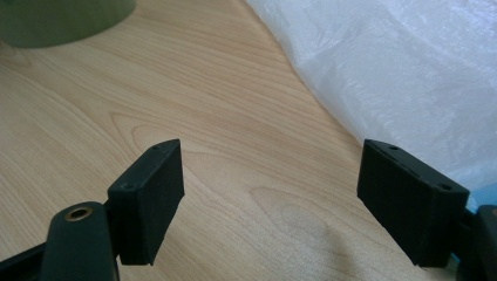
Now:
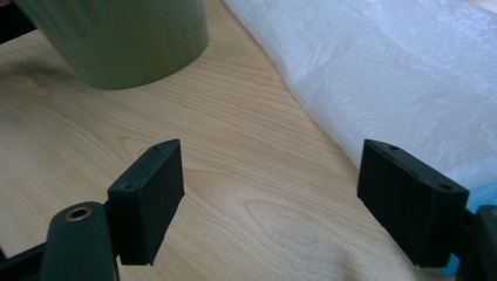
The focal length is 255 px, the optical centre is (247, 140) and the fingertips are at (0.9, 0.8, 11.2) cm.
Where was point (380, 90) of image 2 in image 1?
[395, 77]
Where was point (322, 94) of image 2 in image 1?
[334, 78]
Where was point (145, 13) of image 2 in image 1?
out of view
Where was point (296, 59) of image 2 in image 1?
[304, 40]
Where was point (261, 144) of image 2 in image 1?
[268, 128]
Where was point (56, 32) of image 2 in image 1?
out of view
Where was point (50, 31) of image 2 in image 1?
out of view
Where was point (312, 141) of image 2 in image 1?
[321, 127]
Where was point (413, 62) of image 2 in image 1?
[426, 51]
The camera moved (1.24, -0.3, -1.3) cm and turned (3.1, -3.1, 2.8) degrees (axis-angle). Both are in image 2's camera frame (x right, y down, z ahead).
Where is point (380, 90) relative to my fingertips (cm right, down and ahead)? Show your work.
Same point in image 1: (395, 77)
Lens distortion: small
With the camera's turn undone = (395, 77) rotated by (-3.1, 3.1, -2.8) degrees = (409, 82)
Disparity in x = 409 - 380 = 29 px
Pixels from centre = 409 - 247 = 162 px
Depth = (focal length × move right - pixels from centre × move ahead) / disparity = (255 × 1.24 - 162 × (-1.3)) / 29 = (316.2 - (-210.6)) / 29 = 526.8 / 29 = 18.2 cm
Right of the camera = (x - centre x) × depth / focal length = (380 - 247) × 18.2 / 255 = 9.5 cm
Down from the camera = (y - centre y) × depth / focal length = (90 - 140) × 18.2 / 255 = -3.6 cm
From the fingertips = (right, down, depth) - fingertips = (9.5, -3.6, 18.2) - (0.9, 0.8, 11.2) = (8.6, -4.4, 7.0) cm
Between the fingers? no
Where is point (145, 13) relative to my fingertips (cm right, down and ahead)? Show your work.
Same point in image 1: out of view, so can't triangulate
Estimated depth ≈ 22.5 cm
Right of the camera ≈ -9.0 cm
Down from the camera ≈ -11.4 cm
From the fingertips = (right, down, depth) - fingertips = (-9.0, -11.4, 22.5) - (0.9, 0.8, 11.2) = (-9.9, -12.2, 11.3) cm
Between the fingers? no
